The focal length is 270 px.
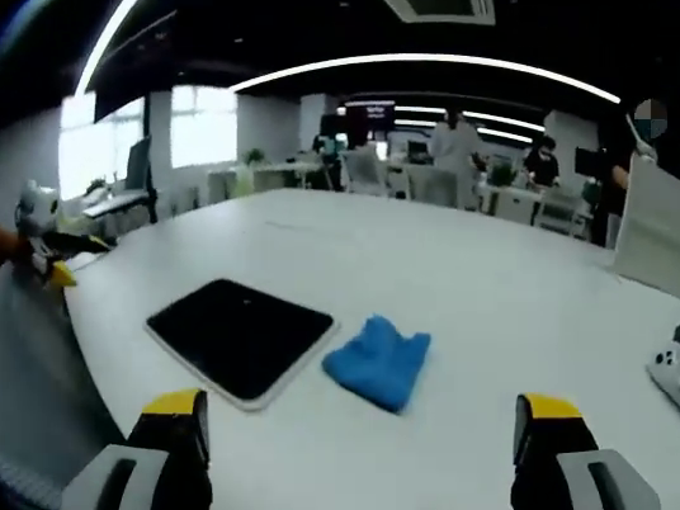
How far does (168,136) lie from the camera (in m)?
3.930

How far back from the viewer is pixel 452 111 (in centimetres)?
203.0

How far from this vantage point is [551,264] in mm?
528

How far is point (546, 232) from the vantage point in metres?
0.836

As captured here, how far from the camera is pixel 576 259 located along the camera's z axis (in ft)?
1.895

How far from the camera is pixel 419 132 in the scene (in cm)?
613.8

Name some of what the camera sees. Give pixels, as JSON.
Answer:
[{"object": "mirror", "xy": [241, 336]}]

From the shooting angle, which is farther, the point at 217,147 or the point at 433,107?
the point at 433,107

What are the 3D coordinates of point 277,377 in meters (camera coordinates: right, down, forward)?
(-0.060, 0.114, 0.227)

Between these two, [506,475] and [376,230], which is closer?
[506,475]

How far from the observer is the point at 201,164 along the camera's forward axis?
4.665m

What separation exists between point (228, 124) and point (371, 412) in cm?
616.0

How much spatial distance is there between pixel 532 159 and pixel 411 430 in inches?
169.56

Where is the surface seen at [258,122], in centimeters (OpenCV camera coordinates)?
(-193.9, -316.6, 557.7)

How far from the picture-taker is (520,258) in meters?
0.552

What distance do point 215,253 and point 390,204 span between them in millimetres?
705

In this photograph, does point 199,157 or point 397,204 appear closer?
point 397,204

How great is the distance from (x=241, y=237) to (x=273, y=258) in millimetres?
176
